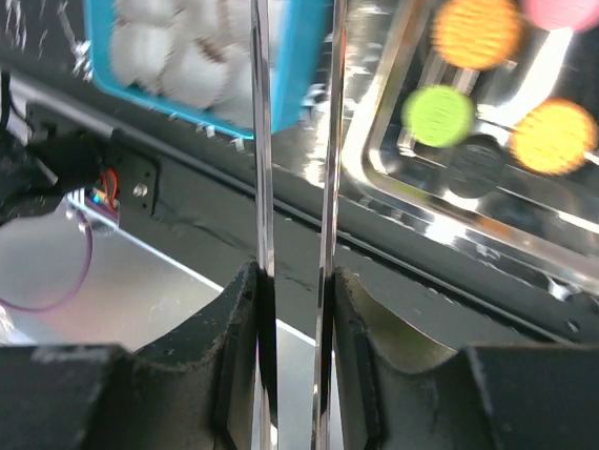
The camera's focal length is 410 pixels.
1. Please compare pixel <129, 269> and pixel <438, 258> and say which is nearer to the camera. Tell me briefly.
Pixel <438, 258> is closer to the camera.
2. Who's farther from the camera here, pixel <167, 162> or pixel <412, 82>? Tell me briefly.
Pixel <167, 162> lies farther out.
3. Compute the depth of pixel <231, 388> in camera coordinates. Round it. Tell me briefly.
Close to 7 cm.
